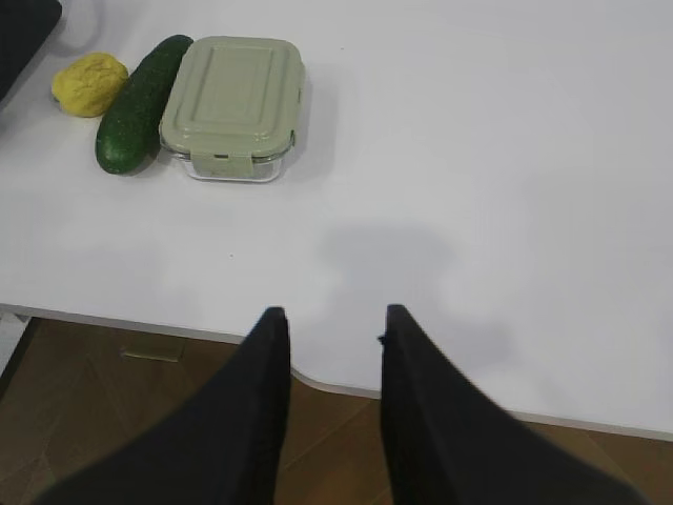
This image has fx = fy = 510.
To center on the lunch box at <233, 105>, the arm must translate left.
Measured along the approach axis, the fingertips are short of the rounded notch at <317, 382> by eighteen centimetres.
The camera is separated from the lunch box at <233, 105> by forty-two centimetres.
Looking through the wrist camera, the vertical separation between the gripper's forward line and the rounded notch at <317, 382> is seventeen centimetres down.
